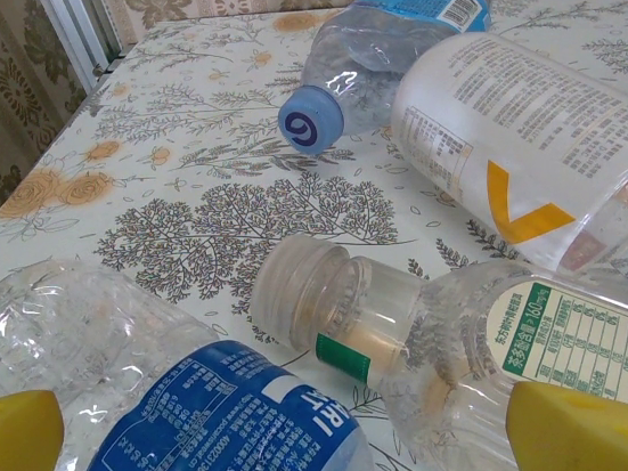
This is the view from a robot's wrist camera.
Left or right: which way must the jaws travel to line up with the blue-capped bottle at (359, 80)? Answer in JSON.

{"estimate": "right"}

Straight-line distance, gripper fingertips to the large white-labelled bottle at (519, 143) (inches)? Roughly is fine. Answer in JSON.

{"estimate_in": 5}

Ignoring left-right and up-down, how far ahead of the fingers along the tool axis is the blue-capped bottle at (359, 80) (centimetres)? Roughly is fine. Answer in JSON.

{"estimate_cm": 17}

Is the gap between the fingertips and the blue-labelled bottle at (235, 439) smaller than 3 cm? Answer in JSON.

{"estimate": true}

